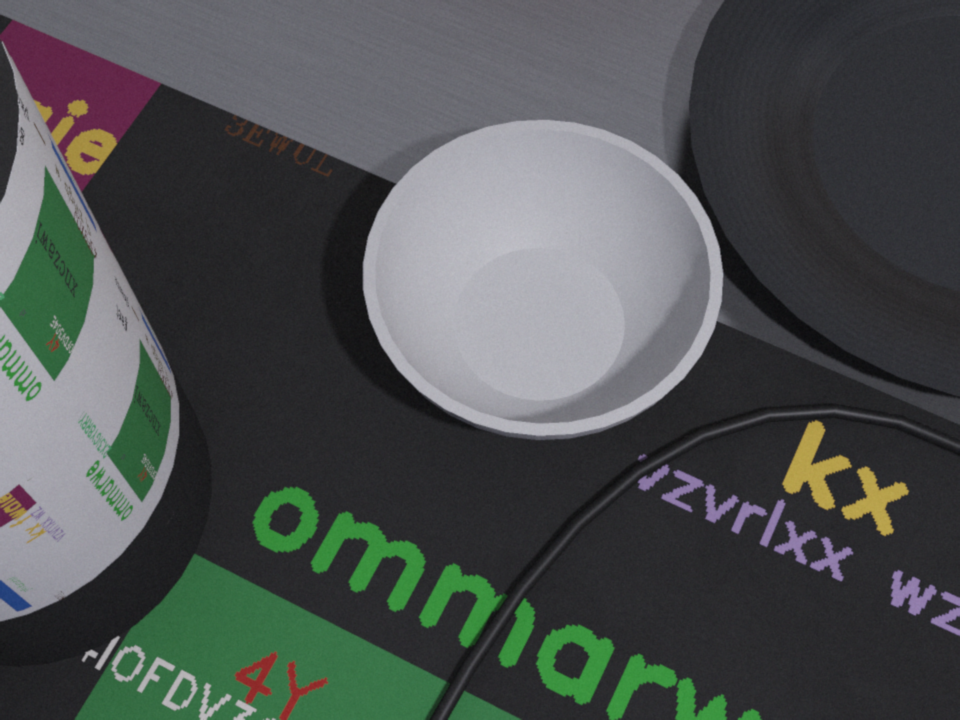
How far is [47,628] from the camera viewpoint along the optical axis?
30.3 centimetres

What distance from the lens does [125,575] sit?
0.306 metres

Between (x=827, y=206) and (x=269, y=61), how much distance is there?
170 millimetres

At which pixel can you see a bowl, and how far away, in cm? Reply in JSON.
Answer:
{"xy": [542, 279], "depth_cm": 36.5}

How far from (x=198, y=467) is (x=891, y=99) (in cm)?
22.2

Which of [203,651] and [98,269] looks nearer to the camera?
[98,269]

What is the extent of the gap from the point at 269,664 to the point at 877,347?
6.78 inches

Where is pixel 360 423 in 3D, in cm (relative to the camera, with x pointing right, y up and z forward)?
(-3.1, -1.7, 35.2)

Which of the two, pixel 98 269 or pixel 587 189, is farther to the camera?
pixel 587 189

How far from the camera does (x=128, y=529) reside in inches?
11.52

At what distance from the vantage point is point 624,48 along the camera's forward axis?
405mm

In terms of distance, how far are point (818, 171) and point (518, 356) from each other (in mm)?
103

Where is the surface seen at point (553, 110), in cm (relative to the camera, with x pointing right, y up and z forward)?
(2.2, 7.4, 39.6)

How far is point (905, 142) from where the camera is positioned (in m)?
0.383

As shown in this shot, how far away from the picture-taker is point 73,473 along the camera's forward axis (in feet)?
0.844

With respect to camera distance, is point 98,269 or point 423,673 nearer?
point 98,269

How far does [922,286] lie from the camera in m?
0.362

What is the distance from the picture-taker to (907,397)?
355 mm
